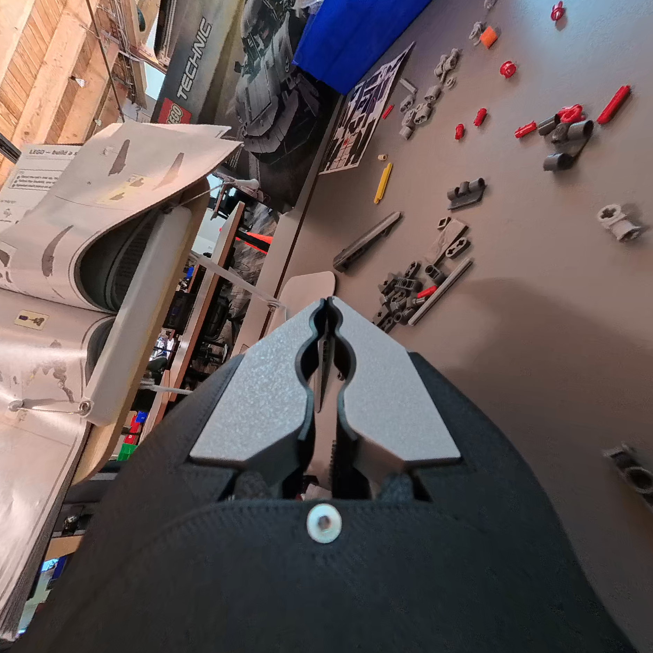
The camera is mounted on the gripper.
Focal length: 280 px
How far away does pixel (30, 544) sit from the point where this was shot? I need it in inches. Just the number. 8.5
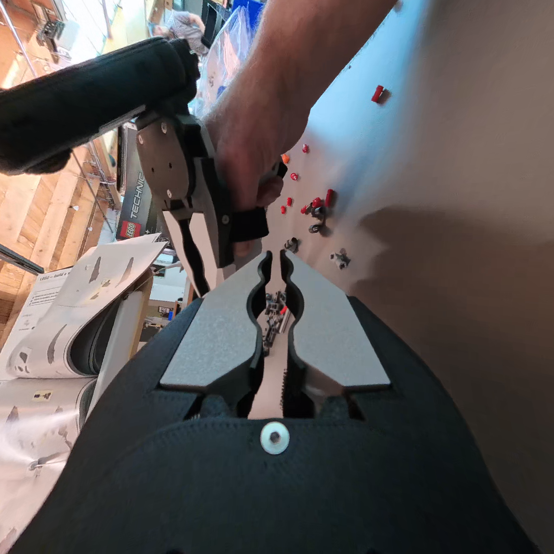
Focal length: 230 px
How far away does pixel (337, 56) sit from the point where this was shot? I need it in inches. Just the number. 6.0
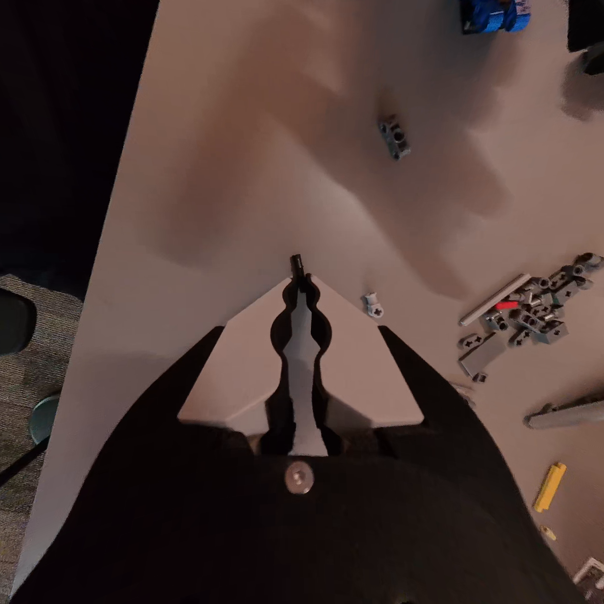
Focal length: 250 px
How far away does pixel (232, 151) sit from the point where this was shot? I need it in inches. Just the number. 5.6
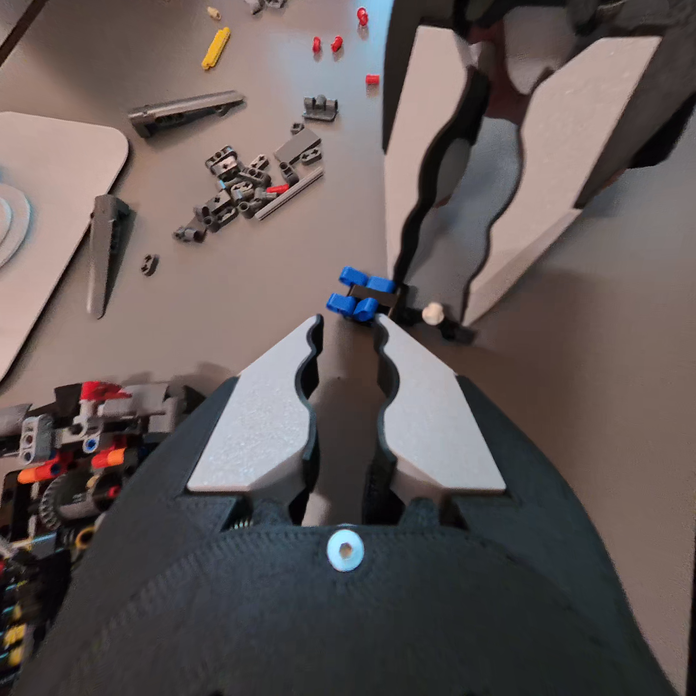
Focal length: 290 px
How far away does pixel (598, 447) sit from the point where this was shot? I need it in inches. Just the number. 5.5
